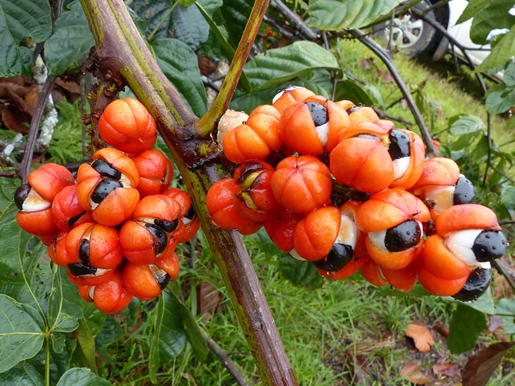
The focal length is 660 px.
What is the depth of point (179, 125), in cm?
23.5
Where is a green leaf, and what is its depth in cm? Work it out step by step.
Position in the image: (287, 64)
Edge pixels: (246, 74), (331, 53)
Apparent span = √((331 − 246)² + (74 − 53)²) = 88 px
Real span ≈ 4.7 cm
Depth = focal length × real span ÷ apparent span = 660 × 4.7 ÷ 88 = 35.2 cm
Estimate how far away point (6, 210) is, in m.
0.309
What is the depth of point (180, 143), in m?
0.232
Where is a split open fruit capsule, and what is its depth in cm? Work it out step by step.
Position in the image: (393, 227)
Edge pixels: (392, 188), (393, 269)
Apparent span = √((393 − 392)² + (269 − 188)²) = 81 px
Real span ≈ 2.4 cm
Depth = focal length × real span ÷ apparent span = 660 × 2.4 ÷ 81 = 19.6 cm
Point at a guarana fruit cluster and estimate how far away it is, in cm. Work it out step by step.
Position in the image: (385, 184)
Edge pixels: (223, 140), (498, 256)
Apparent span = √((498 − 223)² + (256 − 140)²) = 298 px
Real span ≈ 9.4 cm
Depth = focal length × real span ÷ apparent span = 660 × 9.4 ÷ 298 = 20.8 cm
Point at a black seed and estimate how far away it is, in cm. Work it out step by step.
Position in the image: (335, 258)
Edge pixels: (318, 268), (351, 248)
Apparent span = √((351 − 318)² + (268 − 248)²) = 39 px
Real span ≈ 1.2 cm
Depth = focal length × real span ÷ apparent span = 660 × 1.2 ÷ 39 = 20.3 cm
